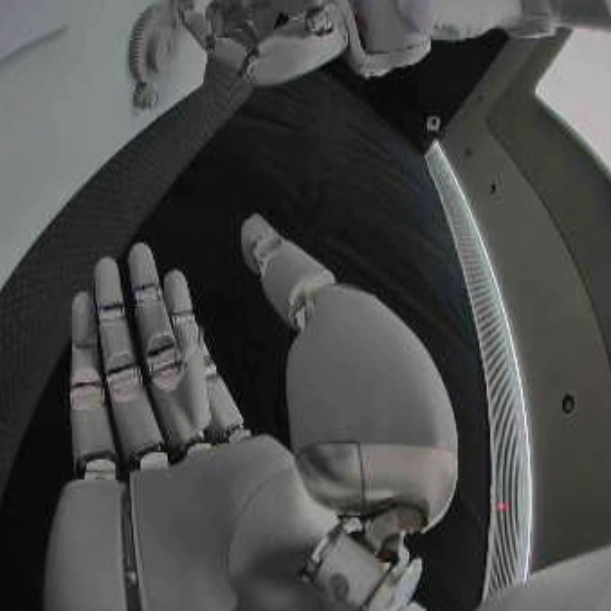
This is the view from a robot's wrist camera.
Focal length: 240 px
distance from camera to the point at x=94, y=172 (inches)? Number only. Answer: 6
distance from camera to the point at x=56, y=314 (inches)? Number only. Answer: 6
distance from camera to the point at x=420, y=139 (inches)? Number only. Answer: 92
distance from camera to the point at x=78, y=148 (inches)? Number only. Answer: 4
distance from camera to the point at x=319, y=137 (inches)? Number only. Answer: 56
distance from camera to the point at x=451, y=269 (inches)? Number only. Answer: 67
